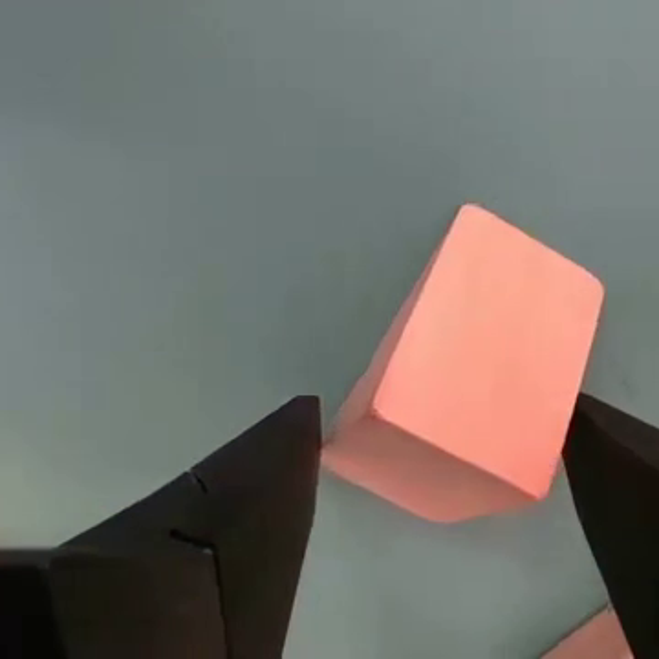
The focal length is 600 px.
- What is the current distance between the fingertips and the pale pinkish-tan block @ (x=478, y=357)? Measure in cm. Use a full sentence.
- The distance separating the pale pinkish-tan block @ (x=478, y=357) from the fingertips is 2.8 centimetres.
